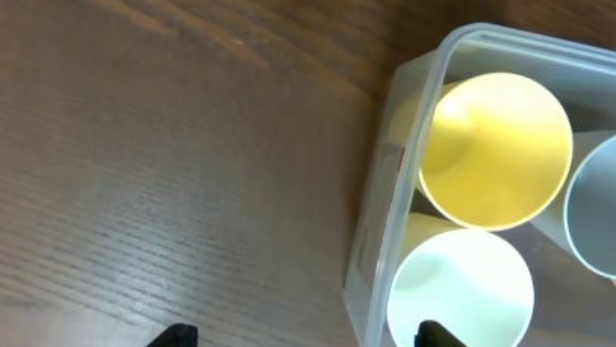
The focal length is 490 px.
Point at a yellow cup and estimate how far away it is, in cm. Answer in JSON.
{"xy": [494, 171], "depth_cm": 27.8}
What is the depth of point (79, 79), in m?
0.29
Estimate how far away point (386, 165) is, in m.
0.27
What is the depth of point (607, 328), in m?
0.36
